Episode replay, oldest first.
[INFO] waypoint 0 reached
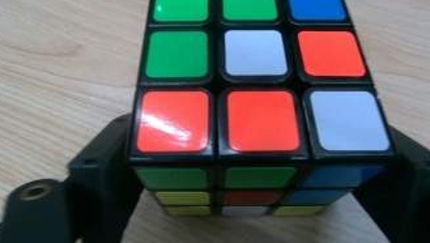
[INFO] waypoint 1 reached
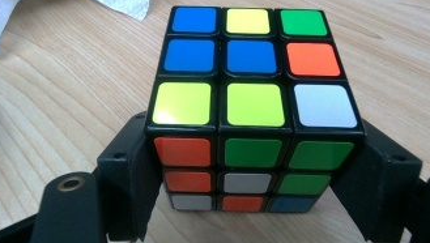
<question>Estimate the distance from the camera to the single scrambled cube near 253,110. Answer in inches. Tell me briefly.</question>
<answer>About 2.8 in.</answer>
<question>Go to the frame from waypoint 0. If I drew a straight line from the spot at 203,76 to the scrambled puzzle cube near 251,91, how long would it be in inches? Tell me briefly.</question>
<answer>Estimated: 0.4 in.</answer>
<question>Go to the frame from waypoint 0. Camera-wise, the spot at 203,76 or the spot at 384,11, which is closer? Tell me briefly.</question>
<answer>The spot at 203,76, by the look of it.</answer>
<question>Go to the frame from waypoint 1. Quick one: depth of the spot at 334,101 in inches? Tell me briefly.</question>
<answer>The camera is 2.9 in from the spot at 334,101.</answer>
